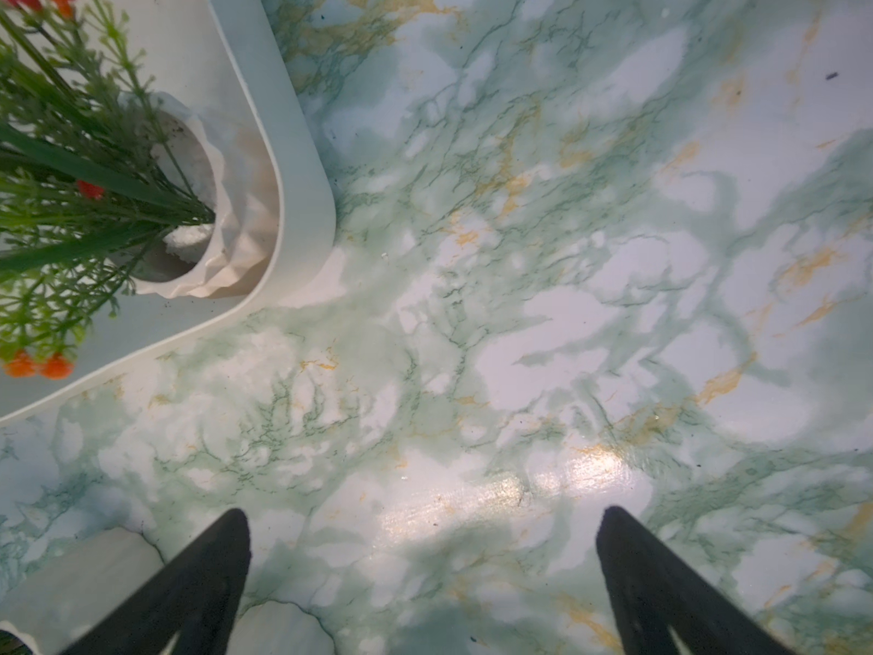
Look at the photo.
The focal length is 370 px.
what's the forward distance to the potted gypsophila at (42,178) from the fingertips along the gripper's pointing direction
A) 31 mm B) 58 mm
B) 58 mm
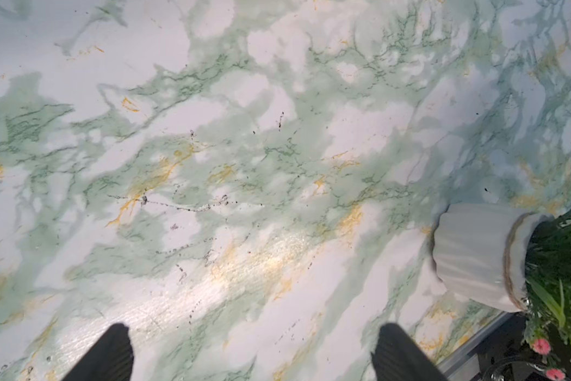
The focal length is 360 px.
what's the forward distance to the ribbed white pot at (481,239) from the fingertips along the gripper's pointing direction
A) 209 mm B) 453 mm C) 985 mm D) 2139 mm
A) 209 mm
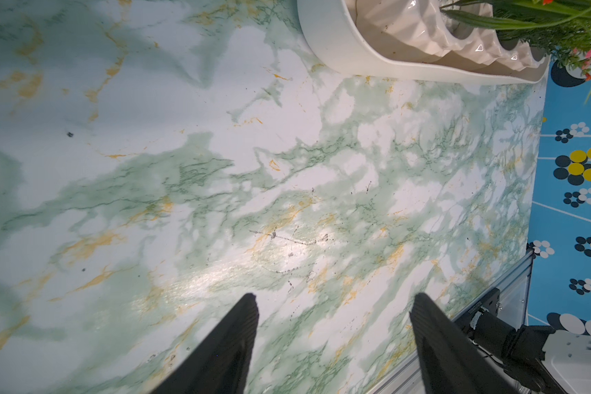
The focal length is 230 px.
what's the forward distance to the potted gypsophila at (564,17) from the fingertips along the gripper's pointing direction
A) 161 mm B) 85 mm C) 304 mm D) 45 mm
A) 161 mm
